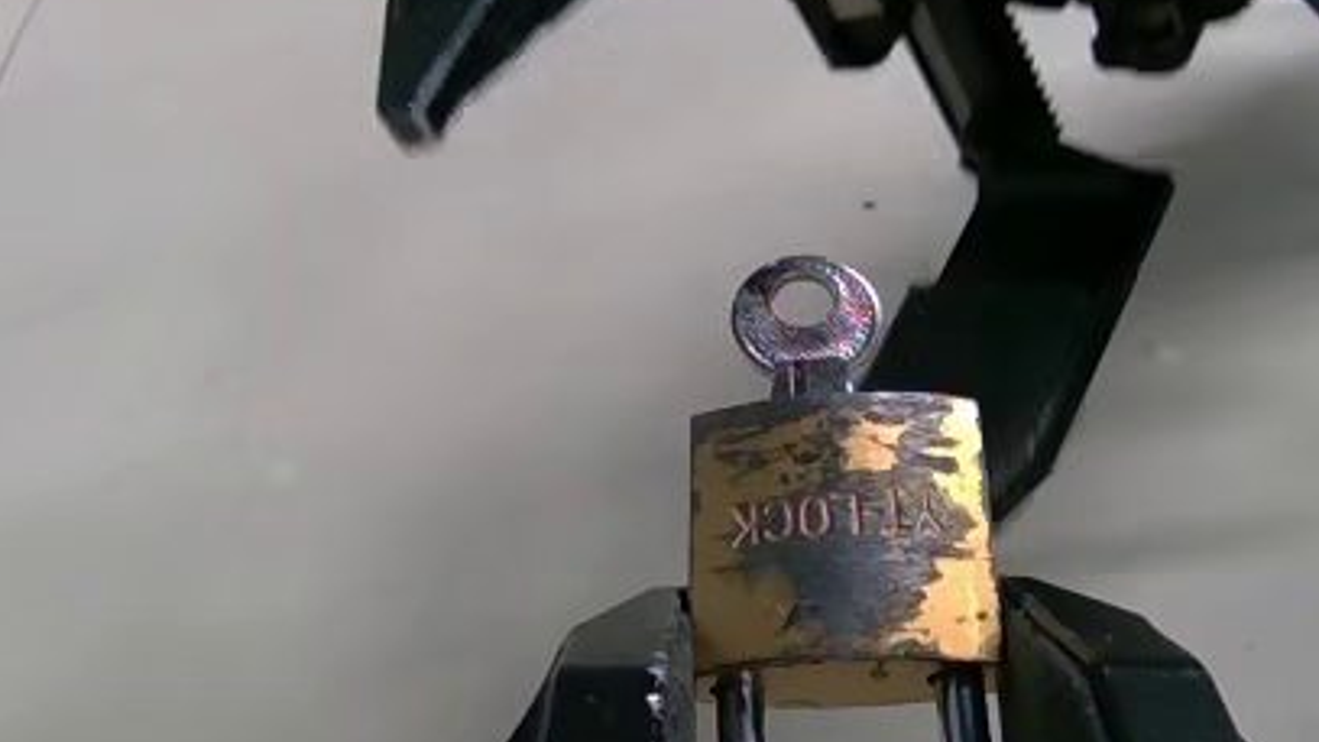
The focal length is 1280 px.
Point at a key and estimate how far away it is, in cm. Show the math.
Position in the image: (802, 325)
Endpoints: (730, 325), (883, 325)
Size in the image = 883 - 730 = 153 px
Actual size ≈ 1.3 cm
Distance = focal length * actual size / size in the image = 1280 * 1.3 / 153 = 10.9 cm
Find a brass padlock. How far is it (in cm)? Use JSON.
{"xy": [837, 533], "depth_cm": 9.7}
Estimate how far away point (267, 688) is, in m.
0.216
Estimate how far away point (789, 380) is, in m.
0.110
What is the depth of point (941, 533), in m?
0.097
